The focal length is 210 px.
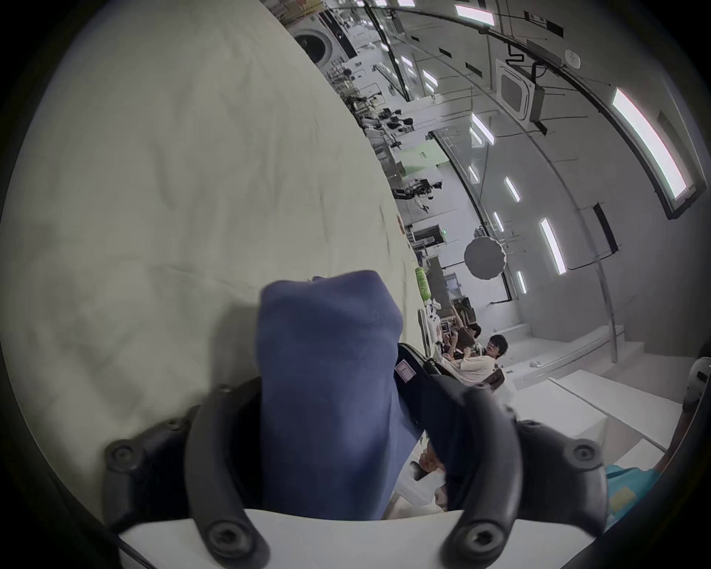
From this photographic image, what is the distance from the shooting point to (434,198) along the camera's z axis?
176.96 inches

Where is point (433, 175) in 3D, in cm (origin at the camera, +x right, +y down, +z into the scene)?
(201.3, -286.1, 476.6)

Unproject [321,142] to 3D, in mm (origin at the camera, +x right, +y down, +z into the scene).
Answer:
(-58, -240, 299)

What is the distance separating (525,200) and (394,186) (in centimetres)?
547.8

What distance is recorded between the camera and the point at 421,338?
0.616 metres

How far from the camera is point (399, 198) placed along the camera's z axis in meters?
4.372

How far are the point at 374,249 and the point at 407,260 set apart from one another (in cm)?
42.8

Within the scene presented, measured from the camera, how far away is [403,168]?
15.800 ft

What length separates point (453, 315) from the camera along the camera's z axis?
11.014 feet

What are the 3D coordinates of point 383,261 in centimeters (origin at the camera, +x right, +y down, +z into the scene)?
(5.6, -4.8, 42.9)

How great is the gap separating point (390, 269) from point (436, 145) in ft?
20.404

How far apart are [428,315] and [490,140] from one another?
5689 millimetres

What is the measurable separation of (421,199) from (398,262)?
4495mm

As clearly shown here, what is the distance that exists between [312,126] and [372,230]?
0.237m

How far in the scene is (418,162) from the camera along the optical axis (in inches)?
190.17

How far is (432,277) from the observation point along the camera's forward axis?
361.0 cm

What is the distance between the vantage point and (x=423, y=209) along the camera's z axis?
4.488 metres

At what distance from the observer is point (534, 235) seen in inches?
239.46
